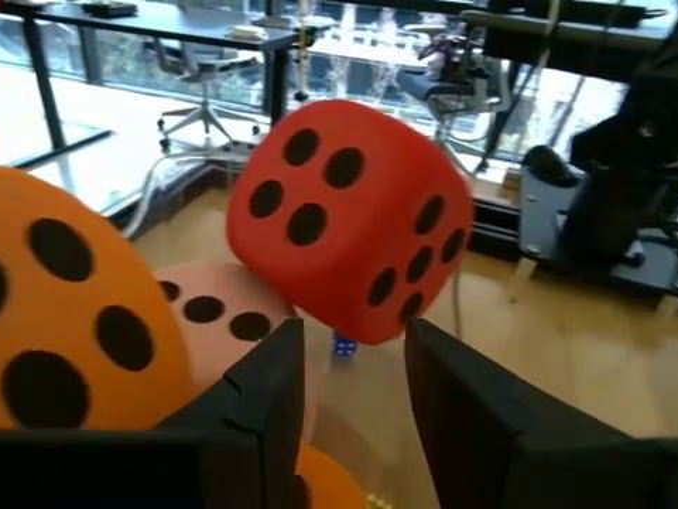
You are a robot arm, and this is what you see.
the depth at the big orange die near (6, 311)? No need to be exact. 3 in.
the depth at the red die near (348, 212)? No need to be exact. 7 in.
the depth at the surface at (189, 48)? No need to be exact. 97 in.
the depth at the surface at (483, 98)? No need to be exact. 98 in.
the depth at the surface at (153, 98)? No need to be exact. 132 in.
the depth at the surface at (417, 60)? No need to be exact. 113 in.
